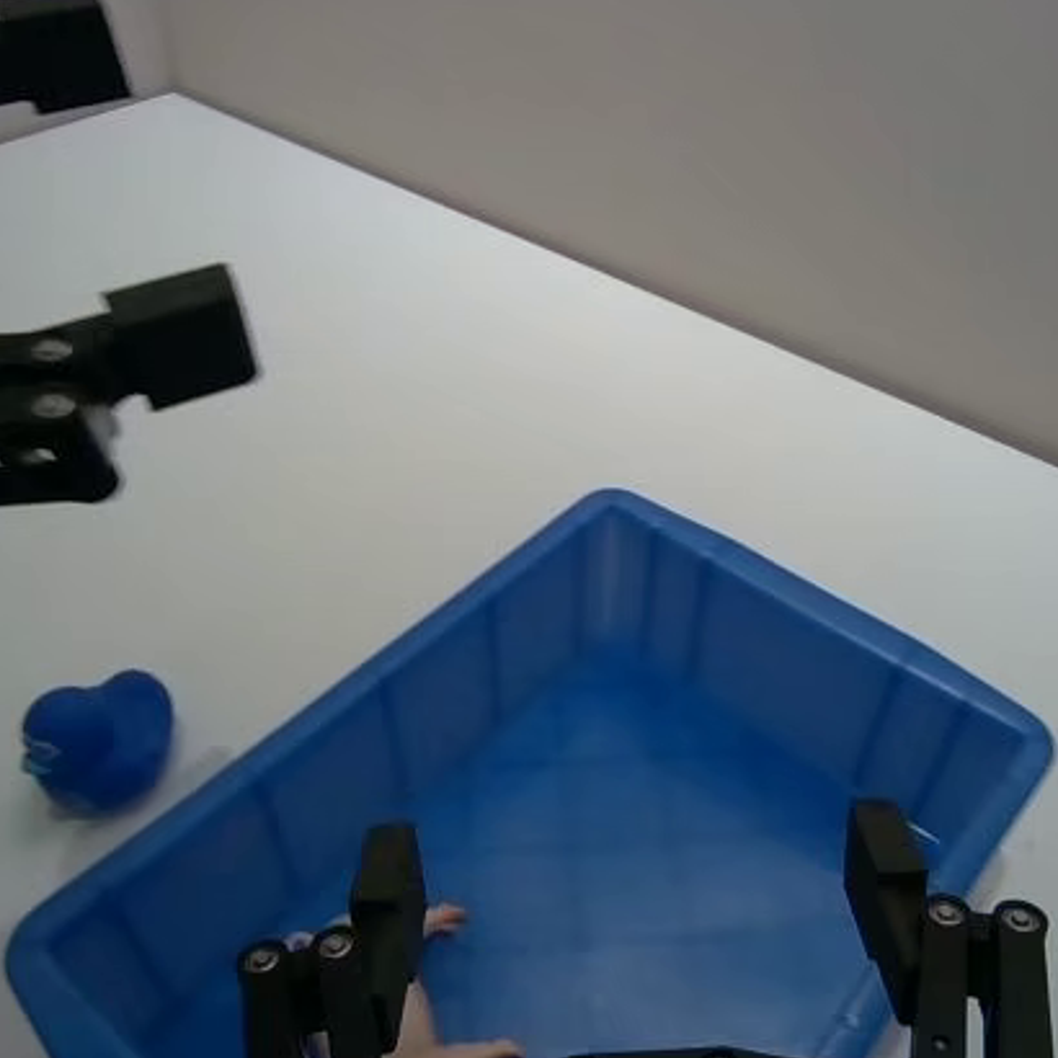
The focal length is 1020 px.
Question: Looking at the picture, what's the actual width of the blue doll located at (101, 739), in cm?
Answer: Around 5 cm across.

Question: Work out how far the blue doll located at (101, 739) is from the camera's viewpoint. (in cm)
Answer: Somewhere near 34 cm.

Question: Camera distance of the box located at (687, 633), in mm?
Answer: Maybe 380 mm.

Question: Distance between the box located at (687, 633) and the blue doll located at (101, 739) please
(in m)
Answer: Roughly 0.21 m.

